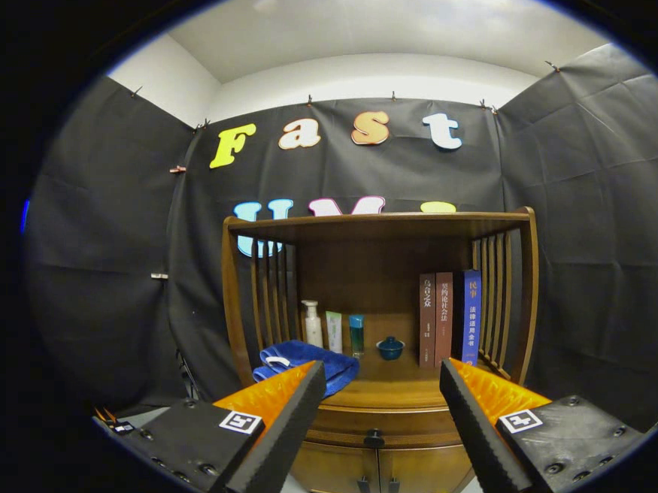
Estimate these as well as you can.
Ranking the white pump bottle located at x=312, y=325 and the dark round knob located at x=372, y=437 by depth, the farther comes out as the white pump bottle.
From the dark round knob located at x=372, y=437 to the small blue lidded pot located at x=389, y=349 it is 285 mm.
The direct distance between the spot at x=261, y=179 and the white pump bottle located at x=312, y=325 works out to 939 mm.
